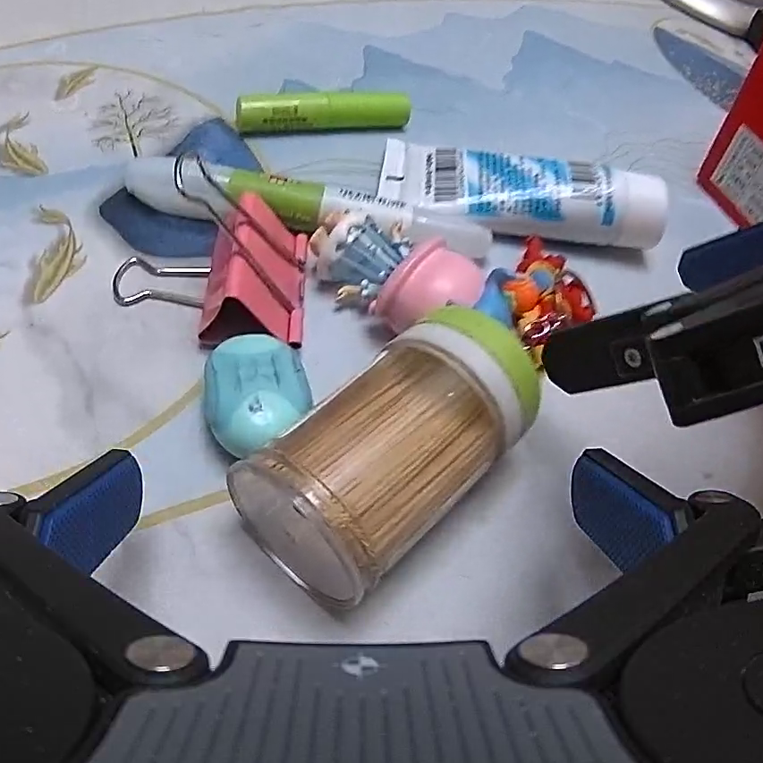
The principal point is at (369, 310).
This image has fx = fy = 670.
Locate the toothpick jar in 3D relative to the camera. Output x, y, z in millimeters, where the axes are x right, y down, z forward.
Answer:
6, 38, 152
